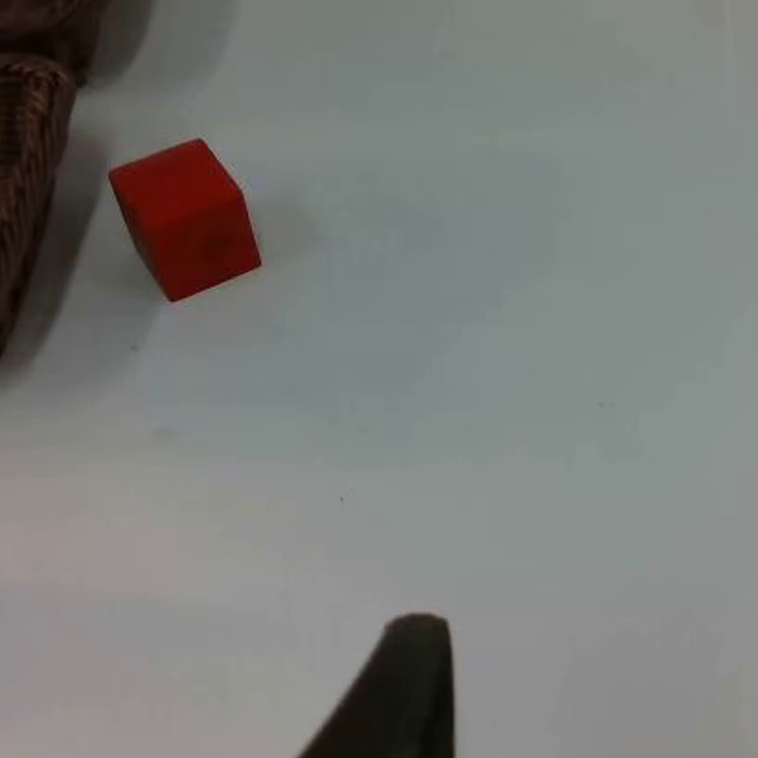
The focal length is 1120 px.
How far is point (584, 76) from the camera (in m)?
0.656
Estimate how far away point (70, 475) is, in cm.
48.4
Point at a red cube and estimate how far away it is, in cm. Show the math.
Location: (184, 214)
Opposite edges: (161, 151), (214, 283)
Span in the image = √((214 − 161)² + (283 − 151)²) = 142 px
Actual span ≈ 6.6 cm
Depth = focal length × actual span ÷ span in the image = 1120 × 6.6 ÷ 142 = 52.1 cm
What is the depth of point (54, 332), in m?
0.538
